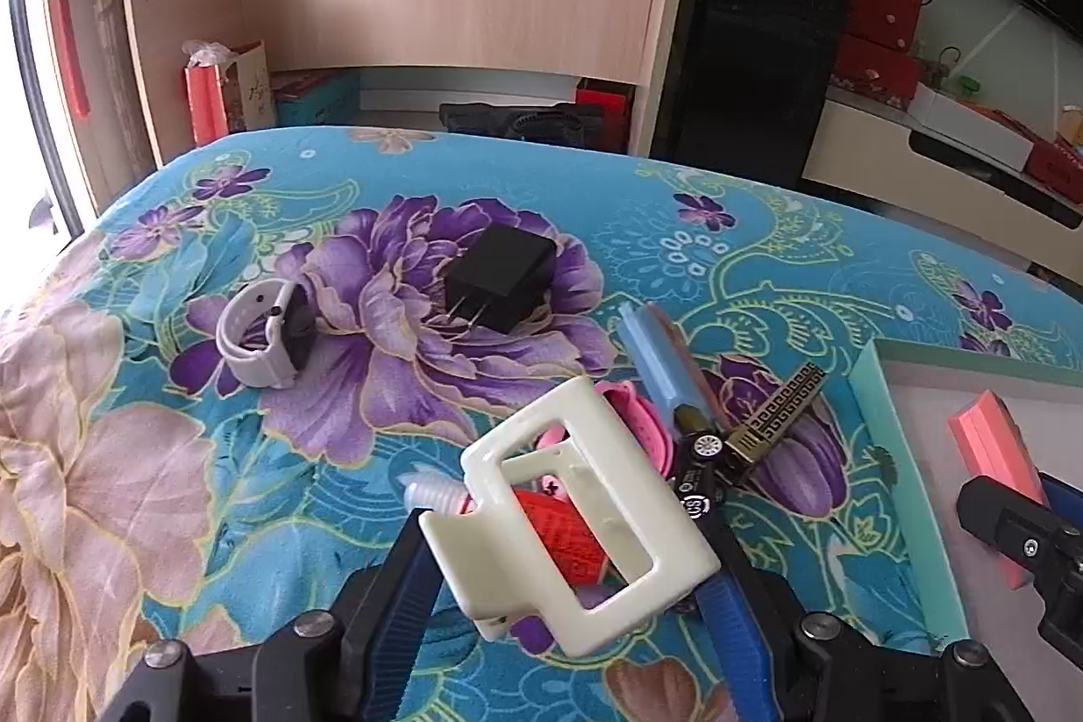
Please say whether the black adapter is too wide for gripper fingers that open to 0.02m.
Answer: Yes.
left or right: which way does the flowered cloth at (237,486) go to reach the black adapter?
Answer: Right.
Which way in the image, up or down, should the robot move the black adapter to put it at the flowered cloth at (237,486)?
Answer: Down.
